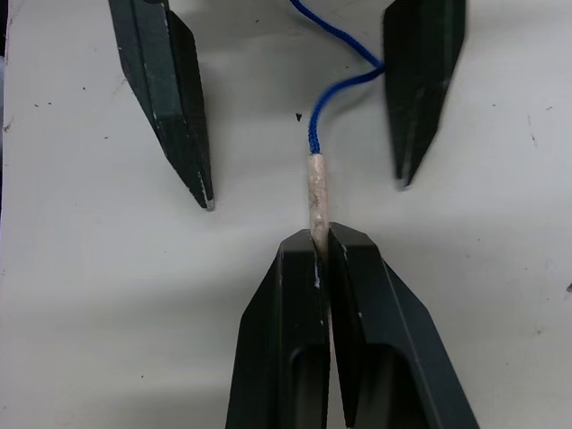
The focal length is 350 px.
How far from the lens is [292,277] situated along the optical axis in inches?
2.75

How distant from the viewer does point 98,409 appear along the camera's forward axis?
89 mm

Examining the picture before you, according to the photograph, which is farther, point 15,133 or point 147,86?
point 15,133

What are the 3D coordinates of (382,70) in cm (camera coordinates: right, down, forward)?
(3.0, -4.5, 11.1)

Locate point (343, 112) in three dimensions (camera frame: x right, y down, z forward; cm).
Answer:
(1.8, -3.1, 10.7)

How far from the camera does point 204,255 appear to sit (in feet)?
0.319

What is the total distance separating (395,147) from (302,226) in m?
0.035

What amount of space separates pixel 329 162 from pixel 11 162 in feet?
0.315

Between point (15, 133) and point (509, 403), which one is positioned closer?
point (509, 403)

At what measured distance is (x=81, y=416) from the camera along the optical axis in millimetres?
89

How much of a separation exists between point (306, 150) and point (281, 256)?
0.039 metres

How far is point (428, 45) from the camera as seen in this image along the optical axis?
0.273 feet

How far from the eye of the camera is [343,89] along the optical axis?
10.9 centimetres

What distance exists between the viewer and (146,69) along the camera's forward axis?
80 mm

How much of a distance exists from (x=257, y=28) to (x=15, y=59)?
0.081 metres

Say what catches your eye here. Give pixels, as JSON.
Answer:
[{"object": "lace", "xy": [316, 192]}]

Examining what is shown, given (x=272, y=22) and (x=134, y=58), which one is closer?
(x=134, y=58)

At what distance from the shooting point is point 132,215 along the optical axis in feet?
0.330
